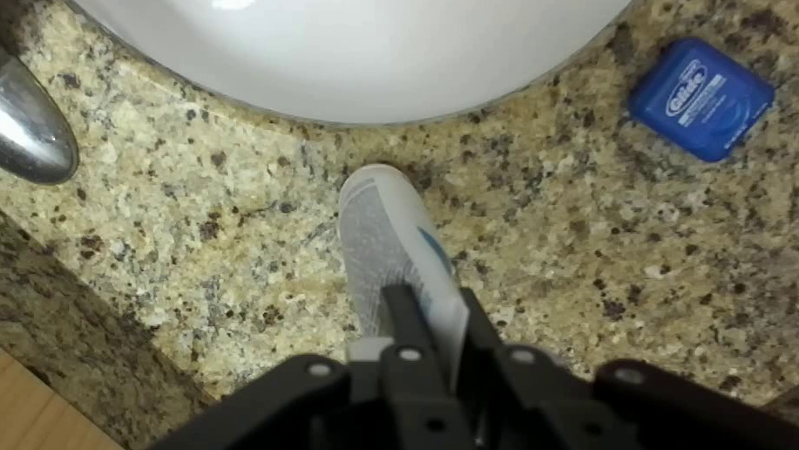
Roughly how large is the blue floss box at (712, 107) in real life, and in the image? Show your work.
Real size ≈ 4.9 cm
Edge pixels: (653, 68), (746, 130)
Size in pixels = sqrt((746 - 653)^2 + (130 - 68)^2) = 112 px
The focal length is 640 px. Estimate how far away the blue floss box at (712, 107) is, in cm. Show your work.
Distance = focal length * real size / size in pixels = 640 * 4.9 / 112 = 28.0 cm
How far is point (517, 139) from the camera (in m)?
0.316
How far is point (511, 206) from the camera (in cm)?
32.9
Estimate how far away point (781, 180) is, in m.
0.313
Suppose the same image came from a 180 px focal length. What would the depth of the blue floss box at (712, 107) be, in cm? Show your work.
Distance = focal length * real size / size in pixels = 180 * 4.9 / 112 = 7.9 cm
